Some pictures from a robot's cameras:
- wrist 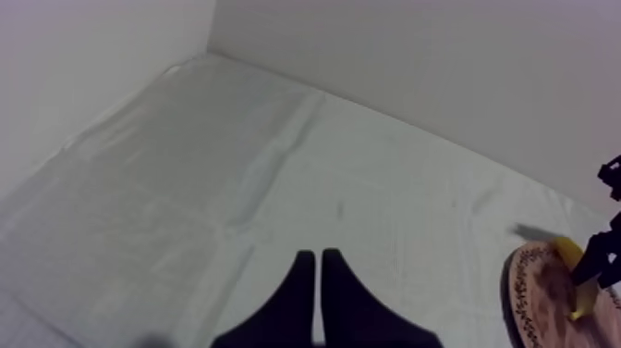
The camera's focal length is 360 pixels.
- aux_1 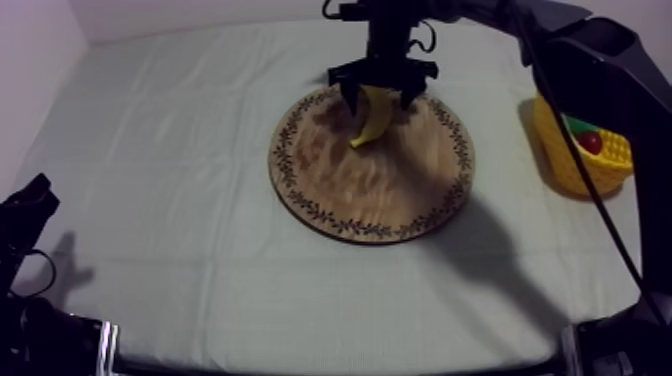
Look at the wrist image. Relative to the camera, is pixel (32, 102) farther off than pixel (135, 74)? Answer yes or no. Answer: No.
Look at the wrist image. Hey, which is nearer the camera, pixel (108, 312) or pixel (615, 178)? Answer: pixel (108, 312)
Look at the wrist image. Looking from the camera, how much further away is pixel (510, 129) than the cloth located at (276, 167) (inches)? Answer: 5.0
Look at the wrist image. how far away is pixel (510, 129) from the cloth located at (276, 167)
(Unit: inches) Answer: 16.8
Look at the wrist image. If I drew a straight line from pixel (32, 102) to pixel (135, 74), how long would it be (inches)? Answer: 7.6
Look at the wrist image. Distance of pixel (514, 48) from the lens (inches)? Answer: 19.6
